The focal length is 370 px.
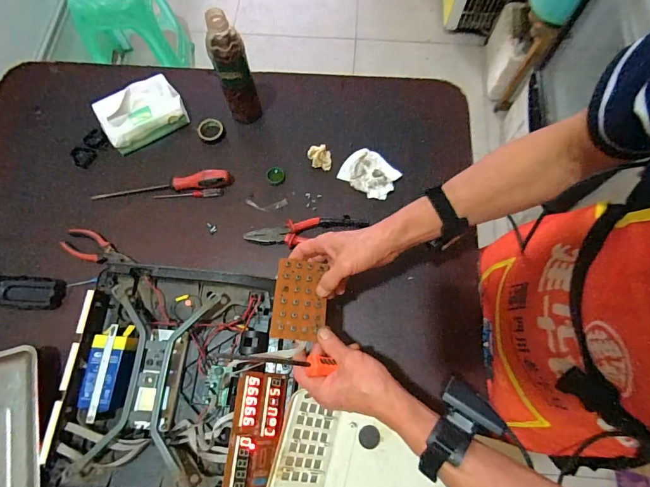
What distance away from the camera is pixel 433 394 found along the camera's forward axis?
1.849 feet

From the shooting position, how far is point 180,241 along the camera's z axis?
0.66m

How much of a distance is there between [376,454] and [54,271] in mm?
607

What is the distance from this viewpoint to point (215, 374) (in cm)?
55.3

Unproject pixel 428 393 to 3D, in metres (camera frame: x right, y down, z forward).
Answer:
(0.157, 0.229, 0.566)

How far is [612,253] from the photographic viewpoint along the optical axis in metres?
0.33

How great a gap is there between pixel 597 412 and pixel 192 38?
1.92m

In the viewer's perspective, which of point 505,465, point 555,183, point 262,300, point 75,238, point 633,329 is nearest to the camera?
point 633,329

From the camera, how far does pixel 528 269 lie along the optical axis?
477 mm

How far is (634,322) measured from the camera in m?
0.30

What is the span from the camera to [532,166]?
42.6 cm

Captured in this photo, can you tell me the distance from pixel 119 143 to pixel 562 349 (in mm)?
761

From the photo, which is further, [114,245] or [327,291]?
[114,245]

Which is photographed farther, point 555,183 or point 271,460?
point 271,460

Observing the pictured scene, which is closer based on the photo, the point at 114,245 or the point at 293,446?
the point at 293,446

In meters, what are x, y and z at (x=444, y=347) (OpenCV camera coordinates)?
(0.193, 0.168, 0.597)

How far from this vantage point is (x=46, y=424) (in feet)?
1.72

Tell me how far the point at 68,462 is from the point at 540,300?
0.65m

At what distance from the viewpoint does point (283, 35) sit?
172.3cm

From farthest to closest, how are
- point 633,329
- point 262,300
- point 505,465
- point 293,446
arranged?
point 262,300, point 293,446, point 505,465, point 633,329

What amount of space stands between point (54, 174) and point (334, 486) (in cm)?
72.3

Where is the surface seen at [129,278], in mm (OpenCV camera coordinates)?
(-305, 55, 586)

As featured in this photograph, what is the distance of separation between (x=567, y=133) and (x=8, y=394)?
0.82 metres
